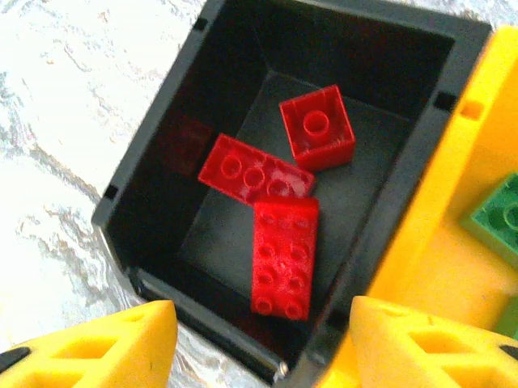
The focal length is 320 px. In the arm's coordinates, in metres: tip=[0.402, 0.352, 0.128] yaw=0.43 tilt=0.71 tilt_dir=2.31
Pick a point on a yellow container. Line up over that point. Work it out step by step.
Yellow container: at (453, 242)
Going straight down, the gripper lands at: (299, 293)
Offset right in the picture ≈ 0.084 m
Offset up in the picture ≈ 0.024 m
Picture right, in the arm's axes = (cos(yaw), sin(yaw)) = (cos(0.43), sin(0.43)) = (0.909, 0.417)
Picture up, in the arm's axes = (-sin(yaw), cos(yaw)) = (-0.417, 0.909)
Move = offset right * picture right + offset up * picture up = 0.084 * (0.909, 0.417) + 0.024 * (-0.417, 0.909) = (0.066, 0.057) m
New position = tip + move = (0.402, 0.352) + (0.066, 0.057) = (0.468, 0.409) m
Length of the move = sqrt(0.066^2 + 0.057^2) = 0.087 m
Lined up already (within 0.02 m)? 0.087 >= 0.02, so no
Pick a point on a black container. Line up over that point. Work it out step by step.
Black container: at (146, 153)
Going straight down, the gripper lands at: (299, 293)
Offset right in the picture ≈ -0.062 m
Offset up in the picture ≈ 0.067 m
Picture right, in the arm's axes = (cos(yaw), sin(yaw)) = (cos(0.43), sin(0.43)) = (0.909, 0.417)
Picture up, in the arm's axes = (-sin(yaw), cos(yaw)) = (-0.417, 0.909)
Move = offset right * picture right + offset up * picture up = -0.062 * (0.909, 0.417) + 0.067 * (-0.417, 0.909) = (-0.084, 0.035) m
New position = tip + move = (0.402, 0.352) + (-0.084, 0.035) = (0.318, 0.387) m
Length of the move = sqrt((-0.084)^2 + 0.035^2) = 0.091 m
Lined up already (within 0.02 m)? 0.091 >= 0.02, so no
